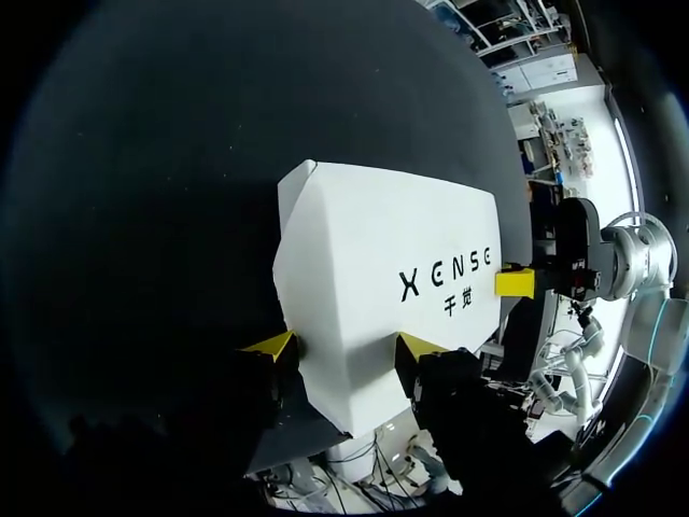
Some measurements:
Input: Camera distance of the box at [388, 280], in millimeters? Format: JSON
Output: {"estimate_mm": 107}
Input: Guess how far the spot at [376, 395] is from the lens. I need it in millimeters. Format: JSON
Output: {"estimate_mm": 107}
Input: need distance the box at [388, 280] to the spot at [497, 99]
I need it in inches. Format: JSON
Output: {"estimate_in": 26}
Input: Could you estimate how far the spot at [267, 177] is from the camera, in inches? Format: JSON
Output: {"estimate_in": 4}
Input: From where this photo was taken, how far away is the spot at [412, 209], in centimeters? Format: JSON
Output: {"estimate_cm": 12}
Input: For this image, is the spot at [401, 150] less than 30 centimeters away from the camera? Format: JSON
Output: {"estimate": true}
